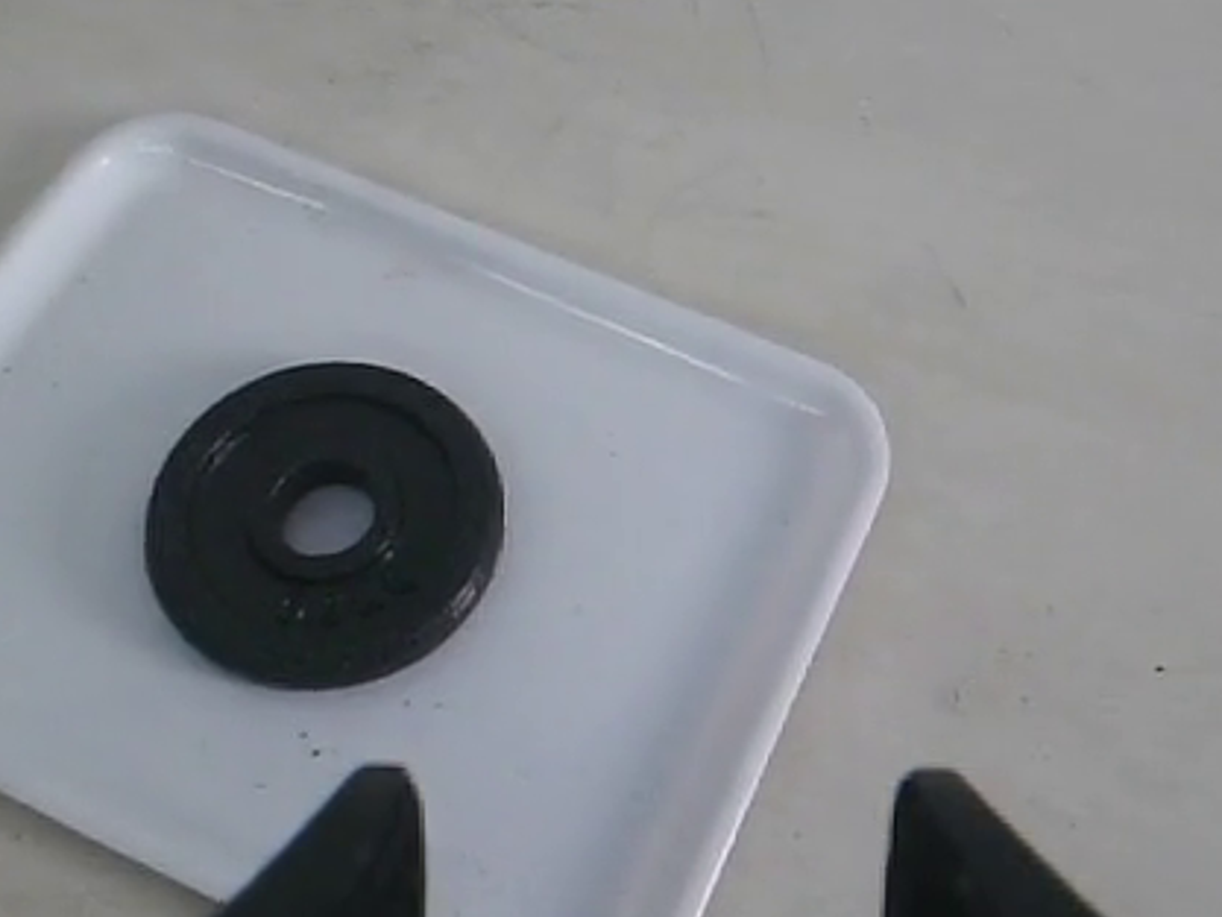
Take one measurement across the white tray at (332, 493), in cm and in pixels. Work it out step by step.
Actual span ≈ 19.6 cm
Opposite edges: (168, 875), (452, 219)
Span in the image = √((452 − 168)² + (875 − 219)²) = 715 px
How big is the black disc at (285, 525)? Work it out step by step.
Actual span ≈ 9.0 cm
Opposite edges: (147, 525), (502, 525)
Span in the image = 502 − 147 = 355 px
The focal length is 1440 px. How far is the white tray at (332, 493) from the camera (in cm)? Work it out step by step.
Distance from the camera = focal length × actual span / span in the image = 1440 × 19.6 / 715 = 39.5 cm
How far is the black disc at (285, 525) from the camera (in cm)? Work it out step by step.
Distance from the camera = focal length × actual span / span in the image = 1440 × 9.0 / 355 = 36.5 cm
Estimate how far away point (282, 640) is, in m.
0.358
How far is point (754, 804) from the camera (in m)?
0.354
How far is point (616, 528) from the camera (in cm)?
38.7
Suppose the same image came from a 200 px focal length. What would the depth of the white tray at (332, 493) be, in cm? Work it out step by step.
Distance from the camera = focal length × actual span / span in the image = 200 × 19.6 / 715 = 5.5 cm
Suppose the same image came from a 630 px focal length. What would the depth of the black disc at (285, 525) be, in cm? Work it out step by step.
Distance from the camera = focal length × actual span / span in the image = 630 × 9.0 / 355 = 16.0 cm
